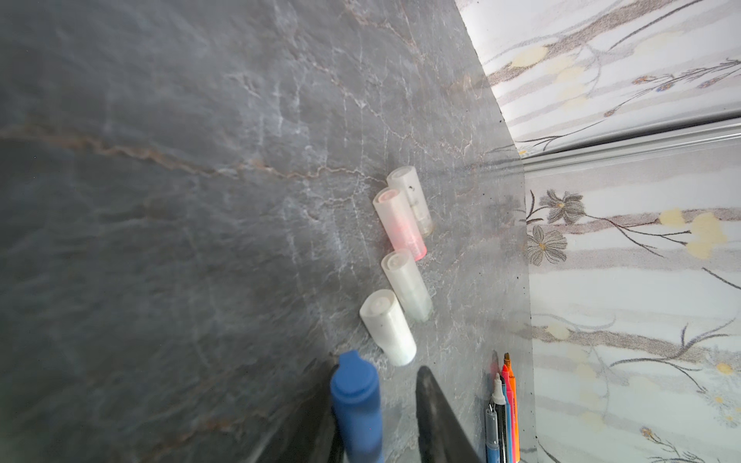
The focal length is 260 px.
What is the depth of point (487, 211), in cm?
30.6
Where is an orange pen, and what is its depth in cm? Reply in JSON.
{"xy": [508, 362], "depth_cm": 32.0}
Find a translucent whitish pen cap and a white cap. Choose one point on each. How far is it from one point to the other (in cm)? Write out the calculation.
Translucent whitish pen cap: pixel (382, 314), depth ≈ 10.3 cm
White cap: pixel (389, 201), depth ≈ 11.7 cm
Offset in the image plane ≈ 4.3 cm
Depth offset = 11.7 - 10.3 = 1.4 cm
Straight-line distance = √(offset in the image plane² + depth offset²) = √(4.3² + 1.4²) = 4.5 cm
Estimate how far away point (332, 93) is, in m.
0.103
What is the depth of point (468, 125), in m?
0.261
